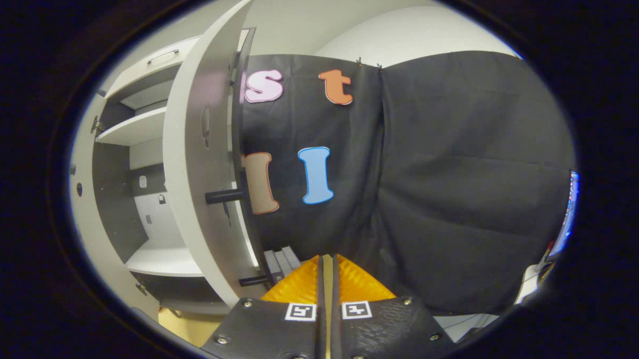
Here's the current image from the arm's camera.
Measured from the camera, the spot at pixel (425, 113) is 67.6 centimetres away.
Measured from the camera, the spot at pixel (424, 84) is 64.6 centimetres away.
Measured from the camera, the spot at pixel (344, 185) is 92.9 centimetres away.
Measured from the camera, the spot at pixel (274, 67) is 72.0 centimetres away.
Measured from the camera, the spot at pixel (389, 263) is 98.9 centimetres away.
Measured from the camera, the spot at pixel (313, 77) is 79.3 centimetres away.
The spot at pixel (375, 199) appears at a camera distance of 101.8 centimetres.
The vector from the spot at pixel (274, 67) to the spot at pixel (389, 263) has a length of 158.0 centimetres.
